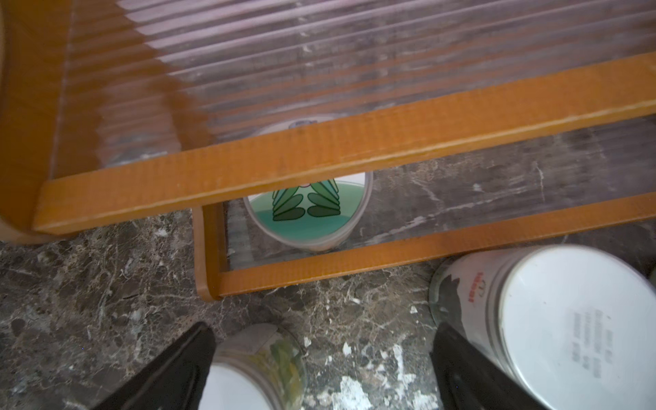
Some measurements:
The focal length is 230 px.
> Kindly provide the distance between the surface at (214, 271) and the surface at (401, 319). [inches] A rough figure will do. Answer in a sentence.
The direct distance between the surface at (214, 271) and the surface at (401, 319) works out to 7 inches.
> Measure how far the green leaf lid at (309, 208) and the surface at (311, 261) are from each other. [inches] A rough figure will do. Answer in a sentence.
Between the green leaf lid at (309, 208) and the surface at (311, 261), the distance is 3 inches.
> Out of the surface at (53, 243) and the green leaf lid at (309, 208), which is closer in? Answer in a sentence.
Comparing how far the surface at (53, 243) and the green leaf lid at (309, 208) are from the camera, the nearer is the green leaf lid at (309, 208).
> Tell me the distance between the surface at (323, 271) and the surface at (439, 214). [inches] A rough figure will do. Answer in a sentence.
Between the surface at (323, 271) and the surface at (439, 214), the distance is 5 inches.
